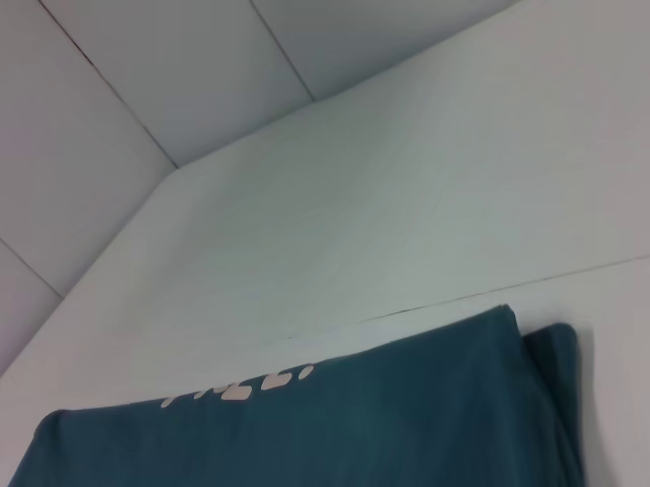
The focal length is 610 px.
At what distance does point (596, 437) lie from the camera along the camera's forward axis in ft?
1.043

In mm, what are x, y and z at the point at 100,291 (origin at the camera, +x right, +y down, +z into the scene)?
(-354, 71, 952)

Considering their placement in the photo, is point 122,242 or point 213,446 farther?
point 122,242

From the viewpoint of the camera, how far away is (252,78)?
107.7 centimetres

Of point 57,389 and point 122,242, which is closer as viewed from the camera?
point 57,389

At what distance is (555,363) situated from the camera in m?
0.356

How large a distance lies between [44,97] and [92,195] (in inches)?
7.26

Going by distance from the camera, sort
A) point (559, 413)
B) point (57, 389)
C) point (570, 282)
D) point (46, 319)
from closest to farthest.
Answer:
1. point (559, 413)
2. point (570, 282)
3. point (57, 389)
4. point (46, 319)

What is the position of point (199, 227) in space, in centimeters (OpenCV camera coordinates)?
(-19.4, -2.7, 91.1)

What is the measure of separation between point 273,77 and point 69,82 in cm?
38.2

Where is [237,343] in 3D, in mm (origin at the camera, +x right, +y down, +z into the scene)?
(-89, 93, 587)

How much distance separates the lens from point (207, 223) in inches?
35.52

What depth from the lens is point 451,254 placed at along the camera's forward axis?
50.1 cm

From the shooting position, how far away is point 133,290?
868 mm

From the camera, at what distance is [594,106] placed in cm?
55.3

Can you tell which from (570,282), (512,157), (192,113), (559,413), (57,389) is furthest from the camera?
(192,113)

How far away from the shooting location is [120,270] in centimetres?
97.5

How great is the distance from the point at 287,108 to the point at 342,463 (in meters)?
0.804

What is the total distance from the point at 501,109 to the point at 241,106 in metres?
0.595

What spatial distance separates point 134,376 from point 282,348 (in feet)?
0.702

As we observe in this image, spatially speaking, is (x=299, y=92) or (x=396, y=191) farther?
(x=299, y=92)

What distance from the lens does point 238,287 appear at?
68.1 centimetres

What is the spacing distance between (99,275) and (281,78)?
44.9cm
